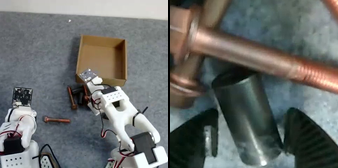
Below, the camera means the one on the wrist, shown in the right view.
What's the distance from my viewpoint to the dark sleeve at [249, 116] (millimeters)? 107 mm
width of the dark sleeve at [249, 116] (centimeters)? 1.7 cm
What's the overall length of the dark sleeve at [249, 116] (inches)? 1.5 in
